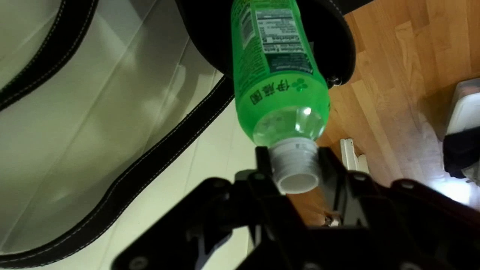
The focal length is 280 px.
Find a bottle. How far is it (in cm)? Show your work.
Location: (277, 67)
Endpoints: (235, 98), (328, 94)
Apparent span = sqrt((328 - 235)**2 + (98 - 94)**2) = 93 px
Physical span ~ 6.1 cm
Distance = focal length * physical span / apparent span = 280 * 6.1 / 93 = 18.4 cm
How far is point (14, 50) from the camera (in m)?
0.270
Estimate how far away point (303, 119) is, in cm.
16.4
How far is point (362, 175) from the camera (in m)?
0.128
